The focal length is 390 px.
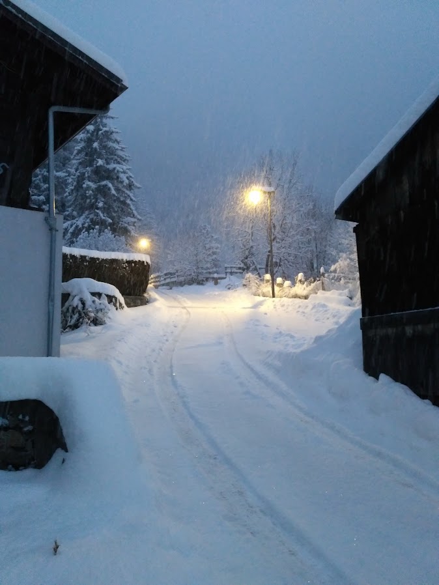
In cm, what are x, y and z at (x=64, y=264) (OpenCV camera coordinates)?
(-609, -112, 1530)

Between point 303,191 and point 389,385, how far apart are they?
1218 inches

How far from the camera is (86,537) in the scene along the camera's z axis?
2.43 metres

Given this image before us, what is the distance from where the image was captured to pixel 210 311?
687 inches

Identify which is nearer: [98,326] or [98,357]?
[98,357]

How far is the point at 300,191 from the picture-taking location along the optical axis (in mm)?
34125

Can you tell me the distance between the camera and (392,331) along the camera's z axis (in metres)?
6.20

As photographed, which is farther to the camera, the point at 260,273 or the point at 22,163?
the point at 260,273

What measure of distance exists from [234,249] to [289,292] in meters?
17.4

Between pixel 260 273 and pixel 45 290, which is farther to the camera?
pixel 260 273

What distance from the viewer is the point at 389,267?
6605 millimetres

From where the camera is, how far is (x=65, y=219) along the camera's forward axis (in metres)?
29.1

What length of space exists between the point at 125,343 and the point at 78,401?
6.32 m

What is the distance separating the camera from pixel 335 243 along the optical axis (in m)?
38.5

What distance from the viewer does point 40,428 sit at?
10.4ft

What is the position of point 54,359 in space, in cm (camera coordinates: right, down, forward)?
(-147, 60, 347)

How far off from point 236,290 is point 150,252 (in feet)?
67.0

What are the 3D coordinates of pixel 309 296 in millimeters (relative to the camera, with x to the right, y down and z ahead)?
(4354, 174, 18906)

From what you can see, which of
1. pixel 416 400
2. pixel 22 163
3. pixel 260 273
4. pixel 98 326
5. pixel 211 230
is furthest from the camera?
pixel 211 230

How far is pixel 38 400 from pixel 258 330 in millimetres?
9208

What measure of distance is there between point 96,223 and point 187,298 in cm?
870

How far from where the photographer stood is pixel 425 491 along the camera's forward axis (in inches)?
140

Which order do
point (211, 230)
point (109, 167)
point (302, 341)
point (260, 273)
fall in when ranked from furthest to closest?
point (211, 230) > point (260, 273) > point (109, 167) > point (302, 341)
